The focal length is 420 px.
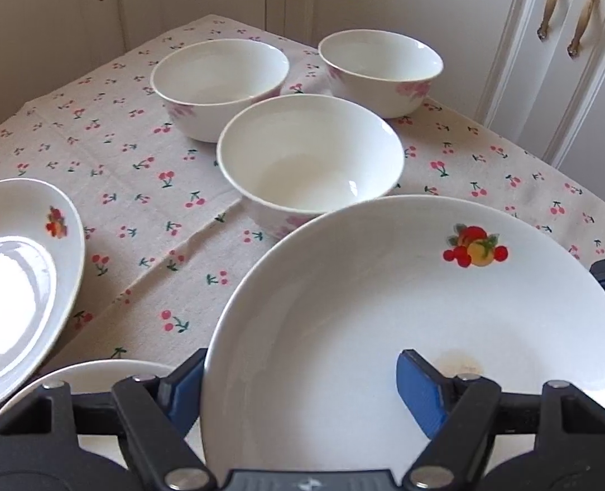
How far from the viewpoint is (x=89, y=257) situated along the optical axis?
255 mm

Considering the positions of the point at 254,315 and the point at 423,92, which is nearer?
the point at 254,315

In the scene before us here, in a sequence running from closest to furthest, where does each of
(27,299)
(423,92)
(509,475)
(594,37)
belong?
(509,475), (27,299), (423,92), (594,37)

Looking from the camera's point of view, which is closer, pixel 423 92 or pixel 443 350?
pixel 443 350

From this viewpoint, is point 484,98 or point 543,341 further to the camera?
point 484,98

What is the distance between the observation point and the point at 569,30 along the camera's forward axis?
0.503m

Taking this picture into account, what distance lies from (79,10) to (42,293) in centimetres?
55.9

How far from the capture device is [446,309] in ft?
0.570

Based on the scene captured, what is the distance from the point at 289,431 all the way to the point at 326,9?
87.8 cm

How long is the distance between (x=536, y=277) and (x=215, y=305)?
0.566 feet

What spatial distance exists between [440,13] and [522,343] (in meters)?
0.692

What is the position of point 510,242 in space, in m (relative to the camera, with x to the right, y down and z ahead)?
(0.095, -0.002, 0.175)

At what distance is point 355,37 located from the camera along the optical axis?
0.364 meters

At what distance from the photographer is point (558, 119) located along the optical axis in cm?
61.4

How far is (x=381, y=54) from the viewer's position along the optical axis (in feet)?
1.220

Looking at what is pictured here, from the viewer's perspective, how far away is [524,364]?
16.2 cm

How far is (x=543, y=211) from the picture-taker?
0.971 feet

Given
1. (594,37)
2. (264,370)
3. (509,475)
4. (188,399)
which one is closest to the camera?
(509,475)

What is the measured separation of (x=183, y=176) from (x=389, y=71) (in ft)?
0.736

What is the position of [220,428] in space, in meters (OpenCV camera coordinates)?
(-0.026, 0.057, 0.120)

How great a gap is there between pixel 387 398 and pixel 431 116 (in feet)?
0.955

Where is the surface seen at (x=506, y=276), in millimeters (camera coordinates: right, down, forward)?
(94, 14, 175)

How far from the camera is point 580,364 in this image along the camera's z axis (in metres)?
0.150
